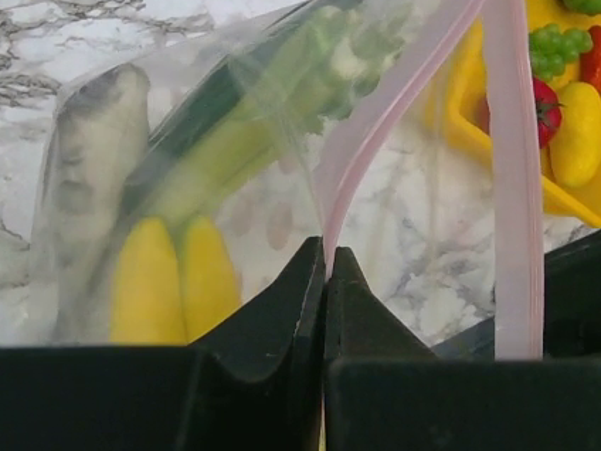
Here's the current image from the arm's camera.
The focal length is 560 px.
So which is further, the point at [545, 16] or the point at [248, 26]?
The point at [545, 16] is more distant.
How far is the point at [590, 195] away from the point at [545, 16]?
approx 0.217 metres
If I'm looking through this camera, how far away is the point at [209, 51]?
Somewhere near 0.442 metres.
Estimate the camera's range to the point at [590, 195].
0.586 metres from the camera.
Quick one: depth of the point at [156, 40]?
0.429 metres.
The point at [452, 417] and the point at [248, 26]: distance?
It comes to 0.467 metres.
